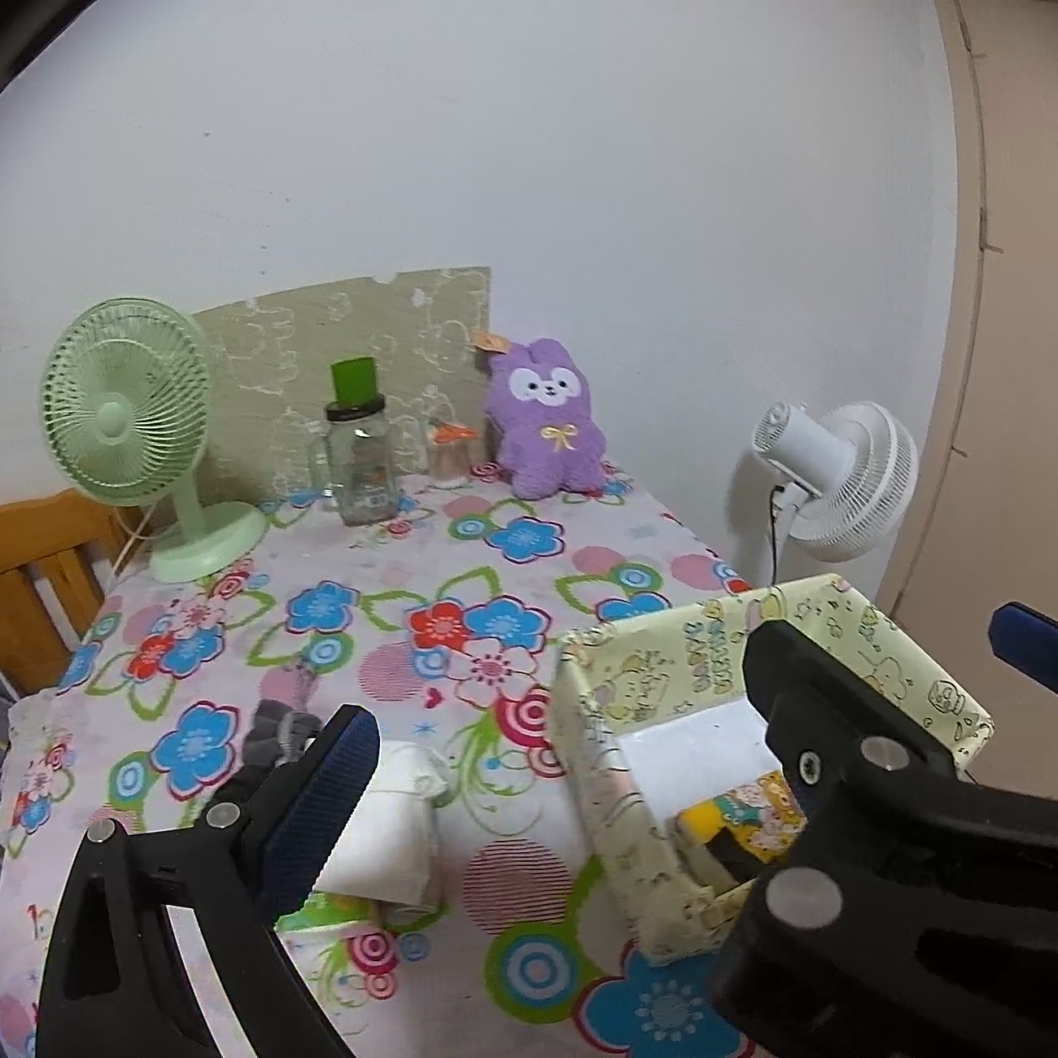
How far is the purple plush toy at (538, 398) from where the picture was taken?
(a) 117.3cm
(b) 58.8cm
(b)
Width of the purple plush toy at (538, 398) please.
(a) 11.7cm
(b) 25.1cm
(a)
What's the length of the vector from the white cloth at (384, 854) to the purple plush toy at (538, 398)?
(a) 233.2cm
(b) 52.3cm
(c) 24.8cm
(d) 110.4cm
(b)
